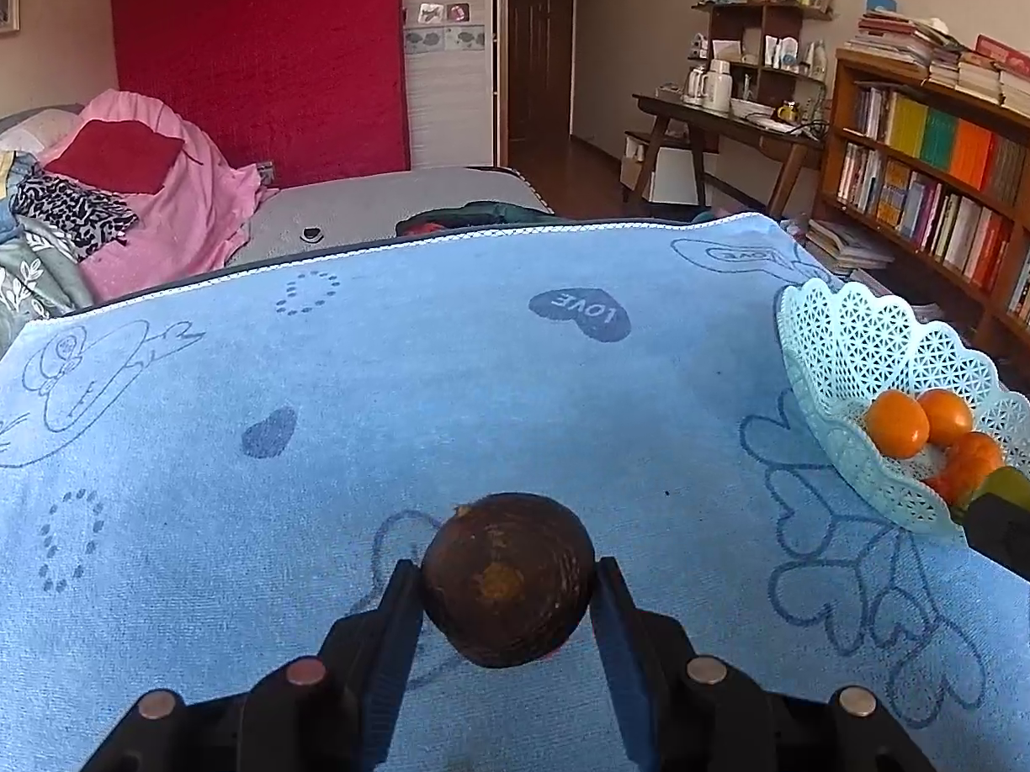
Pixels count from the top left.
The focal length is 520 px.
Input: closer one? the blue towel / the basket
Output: the blue towel
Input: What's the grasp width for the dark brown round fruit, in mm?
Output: 39 mm
